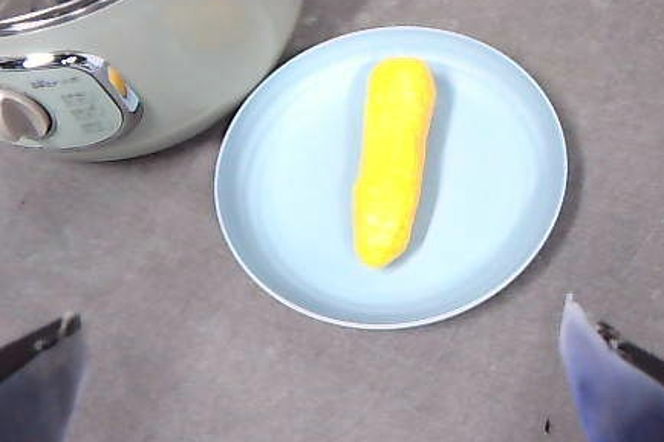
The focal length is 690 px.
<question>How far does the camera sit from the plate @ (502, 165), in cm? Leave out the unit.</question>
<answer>39.7</answer>
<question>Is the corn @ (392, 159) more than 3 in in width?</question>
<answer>No</answer>
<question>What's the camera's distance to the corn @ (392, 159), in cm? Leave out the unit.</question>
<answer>37.5</answer>
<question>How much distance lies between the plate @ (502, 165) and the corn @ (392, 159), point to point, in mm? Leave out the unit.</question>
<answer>69</answer>
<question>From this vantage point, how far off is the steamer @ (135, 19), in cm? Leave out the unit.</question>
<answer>34.8</answer>
